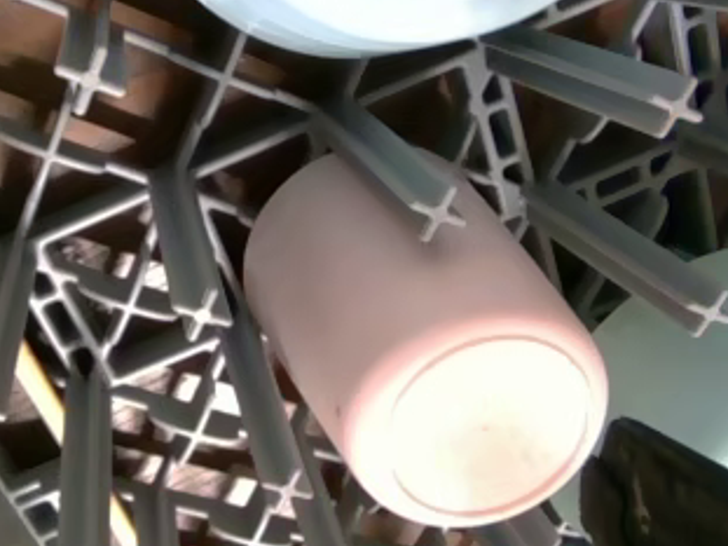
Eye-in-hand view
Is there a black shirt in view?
Nope
The spot at (33, 319) to the spot at (551, 437), how far? Report lengths in cm.
That's roughly 15cm.
How far away does the pink cup near (434, 359) sit from the point where this was shot? Report lengths in cm. Don't guess: give "can't see it" if it isn't shown.
Around 16cm.
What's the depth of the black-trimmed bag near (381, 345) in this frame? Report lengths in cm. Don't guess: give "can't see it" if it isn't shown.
can't see it
I'd like the distance from the camera to the spot at (429, 280). Report lengths in cm.
Approximately 17cm.
